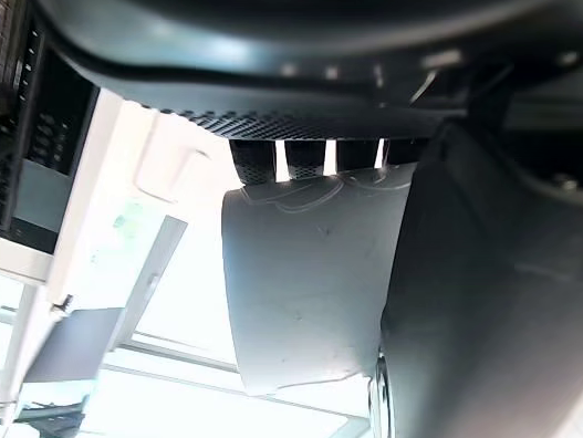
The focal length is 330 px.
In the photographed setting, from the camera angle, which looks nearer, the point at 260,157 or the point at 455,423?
the point at 455,423

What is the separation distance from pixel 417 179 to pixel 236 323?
61mm

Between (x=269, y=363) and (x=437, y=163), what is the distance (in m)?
0.071

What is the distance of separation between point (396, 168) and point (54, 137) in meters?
0.734

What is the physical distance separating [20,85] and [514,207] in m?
0.785

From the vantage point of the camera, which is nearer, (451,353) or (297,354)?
(451,353)

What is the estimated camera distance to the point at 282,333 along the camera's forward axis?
90 millimetres

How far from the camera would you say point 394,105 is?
0.183 feet

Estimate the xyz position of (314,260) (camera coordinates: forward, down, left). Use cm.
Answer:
(8.9, 1.1, -0.6)

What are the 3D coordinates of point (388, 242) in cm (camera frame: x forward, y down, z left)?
(8.7, 0.6, -2.6)

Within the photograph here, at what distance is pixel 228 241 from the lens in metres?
0.093

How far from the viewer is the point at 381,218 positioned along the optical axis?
9.0 cm

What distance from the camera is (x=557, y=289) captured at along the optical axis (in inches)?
1.58

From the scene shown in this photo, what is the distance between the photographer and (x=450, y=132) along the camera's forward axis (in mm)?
47

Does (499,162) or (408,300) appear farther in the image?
(408,300)

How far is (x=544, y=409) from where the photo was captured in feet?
0.162

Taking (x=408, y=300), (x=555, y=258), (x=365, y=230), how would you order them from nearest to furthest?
(x=555, y=258)
(x=408, y=300)
(x=365, y=230)

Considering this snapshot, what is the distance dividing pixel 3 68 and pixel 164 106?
73.2 cm

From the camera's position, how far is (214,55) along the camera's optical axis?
0.049 meters

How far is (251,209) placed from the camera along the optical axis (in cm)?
9.8

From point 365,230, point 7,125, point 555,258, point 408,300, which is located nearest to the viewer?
point 555,258

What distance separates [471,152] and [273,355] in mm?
73

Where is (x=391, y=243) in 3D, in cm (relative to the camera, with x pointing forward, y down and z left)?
(8.6, 0.7, -2.7)
